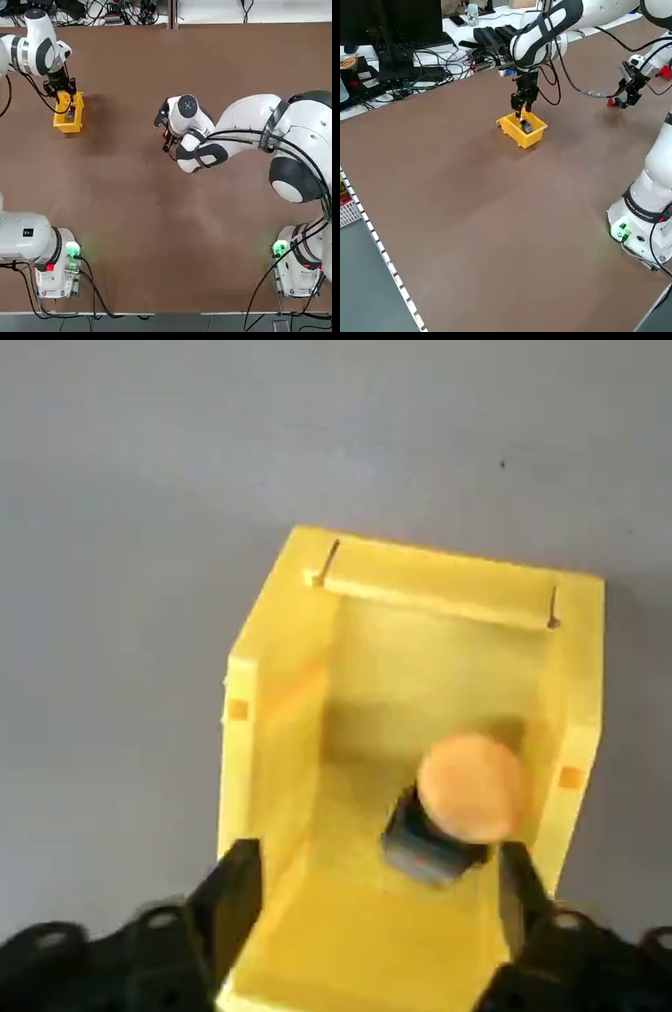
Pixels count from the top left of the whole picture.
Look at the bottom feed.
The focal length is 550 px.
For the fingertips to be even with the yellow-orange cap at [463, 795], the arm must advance 4 centimetres.
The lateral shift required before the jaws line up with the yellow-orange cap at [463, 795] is 3 centimetres to the right.
